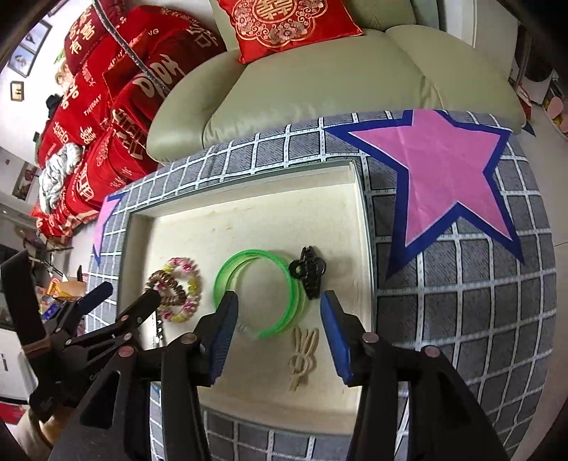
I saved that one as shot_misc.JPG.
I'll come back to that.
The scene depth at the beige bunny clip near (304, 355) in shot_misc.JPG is 16 centimetres.
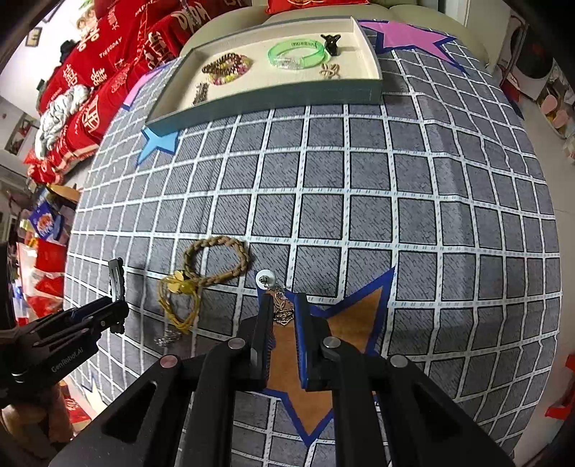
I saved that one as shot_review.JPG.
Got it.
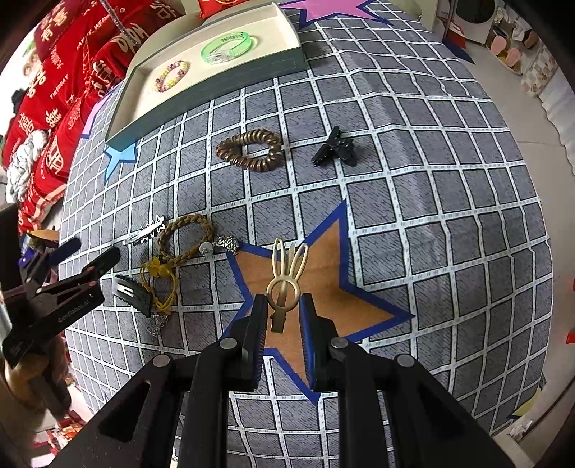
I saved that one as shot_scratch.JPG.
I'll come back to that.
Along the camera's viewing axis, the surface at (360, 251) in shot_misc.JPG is 17 centimetres out.
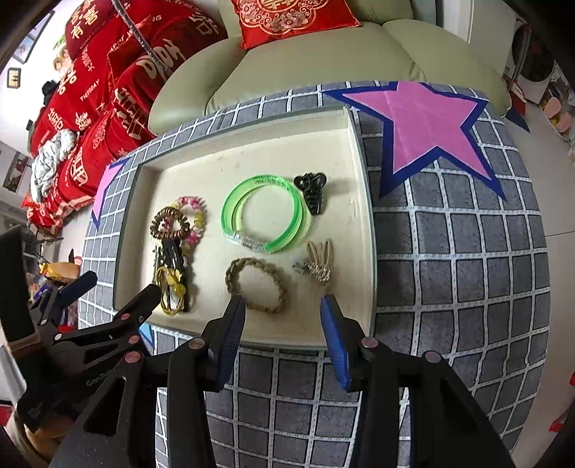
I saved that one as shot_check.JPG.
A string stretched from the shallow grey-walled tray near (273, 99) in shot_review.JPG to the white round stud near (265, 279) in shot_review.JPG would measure 18 centimetres.
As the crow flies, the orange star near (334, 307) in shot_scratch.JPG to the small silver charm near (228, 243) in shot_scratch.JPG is 10 centimetres.
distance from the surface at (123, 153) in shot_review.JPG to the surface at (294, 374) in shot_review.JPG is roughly 40 centimetres
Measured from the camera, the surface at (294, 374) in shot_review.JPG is 15 centimetres away.
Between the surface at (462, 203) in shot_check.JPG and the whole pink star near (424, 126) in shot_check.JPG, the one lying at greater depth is the whole pink star near (424, 126) in shot_check.JPG.
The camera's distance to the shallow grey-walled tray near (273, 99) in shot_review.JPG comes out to 19 centimetres.
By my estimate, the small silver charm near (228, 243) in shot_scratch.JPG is 18 centimetres from the camera.
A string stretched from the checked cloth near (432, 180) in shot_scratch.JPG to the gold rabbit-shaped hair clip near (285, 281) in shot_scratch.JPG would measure 15 centimetres.
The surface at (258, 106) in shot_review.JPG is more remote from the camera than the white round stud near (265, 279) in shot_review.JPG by 7 centimetres.
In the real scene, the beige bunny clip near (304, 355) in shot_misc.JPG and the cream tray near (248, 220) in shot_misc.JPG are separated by 14 centimetres, point to point.
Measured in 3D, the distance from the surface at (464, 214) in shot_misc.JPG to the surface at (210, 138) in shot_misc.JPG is 50 centimetres.
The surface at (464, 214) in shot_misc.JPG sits 14 centimetres from the camera.
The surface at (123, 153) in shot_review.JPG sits 28 centimetres from the camera.
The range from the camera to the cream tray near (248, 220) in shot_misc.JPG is 21 centimetres.
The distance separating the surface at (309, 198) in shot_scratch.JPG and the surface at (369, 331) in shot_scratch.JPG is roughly 11 centimetres.
